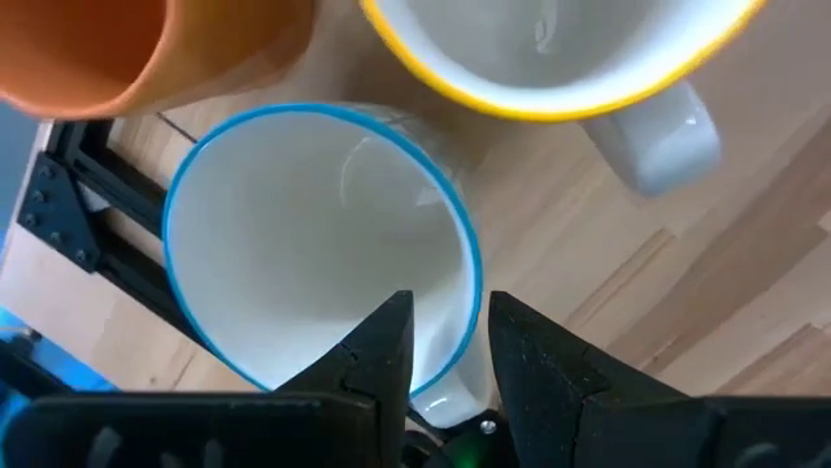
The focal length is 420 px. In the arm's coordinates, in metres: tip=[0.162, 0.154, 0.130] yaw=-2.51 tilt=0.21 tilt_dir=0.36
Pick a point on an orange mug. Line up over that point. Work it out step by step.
Orange mug: at (124, 53)
Where the gripper would land: (487, 201)
Gap right in the picture ~ -0.137 m
Gap up in the picture ~ 0.072 m
Picture right, in the arm's axes = (cos(yaw), sin(yaw)) = (cos(-2.51), sin(-2.51)) = (-0.807, -0.590)
Picture up, in the arm's axes = (-sin(yaw), cos(yaw)) = (0.590, -0.807)
Move = gap right * picture right + gap up * picture up = -0.137 * (-0.807, -0.590) + 0.072 * (0.590, -0.807) = (0.153, 0.023) m
New position = tip + move = (0.162, 0.154) + (0.153, 0.023) = (0.315, 0.177) m
Distance to move = sqrt(0.153**2 + 0.023**2) = 0.155 m
Already lined up (within 0.02 m)? 0.155 >= 0.02, so no
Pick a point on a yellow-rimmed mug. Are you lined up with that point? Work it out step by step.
Yellow-rimmed mug: at (545, 59)
Where the gripper would land: (487, 201)
Gap right in the picture ~ 0.023 m
Gap up in the picture ~ 0.071 m
Picture right, in the arm's axes = (cos(yaw), sin(yaw)) = (cos(-2.51), sin(-2.51)) = (-0.807, -0.590)
Picture up, in the arm's axes = (-sin(yaw), cos(yaw)) = (0.590, -0.807)
Move = gap right * picture right + gap up * picture up = 0.023 * (-0.807, -0.590) + 0.071 * (0.590, -0.807) = (0.023, -0.071) m
New position = tip + move = (0.162, 0.154) + (0.023, -0.071) = (0.185, 0.083) m
Distance to move = sqrt(0.023**2 + (-0.071)**2) = 0.075 m
Lined up (within 0.02 m)? 0.075 >= 0.02, so no
